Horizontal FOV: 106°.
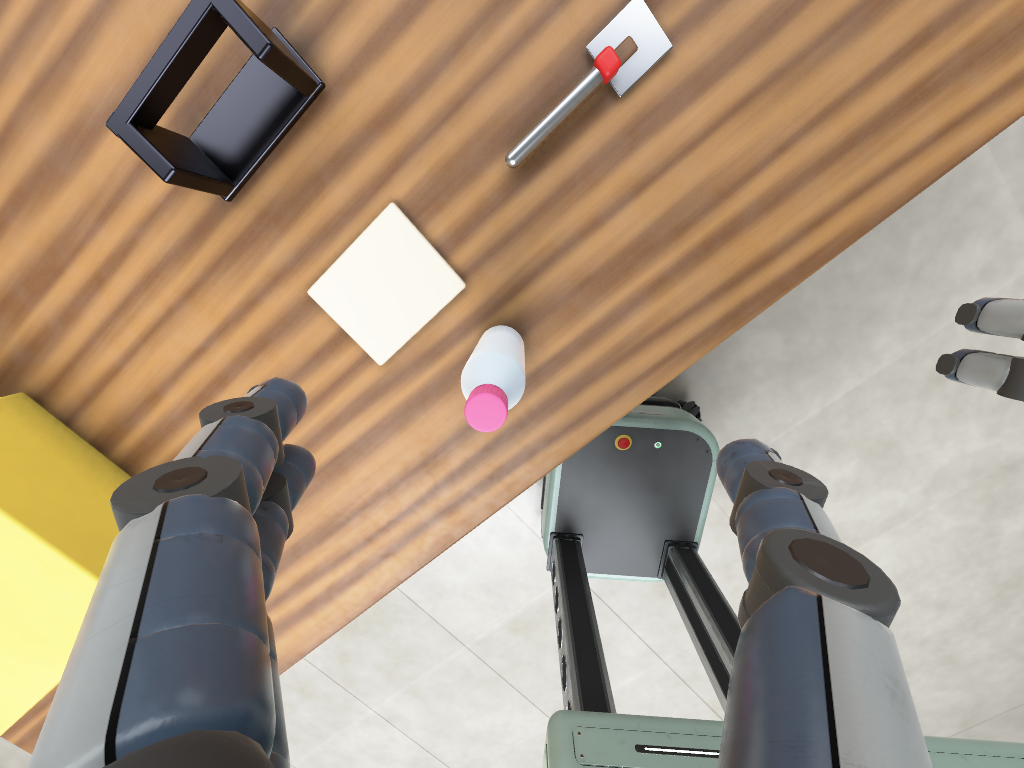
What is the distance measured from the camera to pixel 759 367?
1.286 meters

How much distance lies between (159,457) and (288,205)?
1.390ft

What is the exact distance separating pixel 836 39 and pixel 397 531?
2.663ft

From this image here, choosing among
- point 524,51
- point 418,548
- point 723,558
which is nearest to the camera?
point 524,51

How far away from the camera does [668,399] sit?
1.278 metres

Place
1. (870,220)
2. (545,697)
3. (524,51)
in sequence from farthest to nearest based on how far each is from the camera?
(545,697), (870,220), (524,51)

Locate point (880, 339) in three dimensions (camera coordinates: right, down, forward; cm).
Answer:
(118.8, -14.3, 125.0)

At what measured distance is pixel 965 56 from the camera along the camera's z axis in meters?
0.411

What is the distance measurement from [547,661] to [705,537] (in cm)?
87.5

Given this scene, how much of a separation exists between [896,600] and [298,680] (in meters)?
2.367

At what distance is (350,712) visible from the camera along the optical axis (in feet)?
5.916

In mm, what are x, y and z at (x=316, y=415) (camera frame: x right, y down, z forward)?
(-276, 45, 548)

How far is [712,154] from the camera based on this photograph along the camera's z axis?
443mm

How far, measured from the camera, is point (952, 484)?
1.393 m

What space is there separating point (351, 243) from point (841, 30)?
1.916 ft

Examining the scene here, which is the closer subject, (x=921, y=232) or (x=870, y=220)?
(x=870, y=220)

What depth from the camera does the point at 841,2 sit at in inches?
15.76

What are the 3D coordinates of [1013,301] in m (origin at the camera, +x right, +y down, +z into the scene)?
(0.208, -0.034, 0.161)

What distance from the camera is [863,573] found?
6.9 centimetres

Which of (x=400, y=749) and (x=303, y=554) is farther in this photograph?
(x=400, y=749)

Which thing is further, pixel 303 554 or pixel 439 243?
pixel 303 554

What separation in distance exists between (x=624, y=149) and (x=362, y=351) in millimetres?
406

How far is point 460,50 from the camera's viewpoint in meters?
0.420
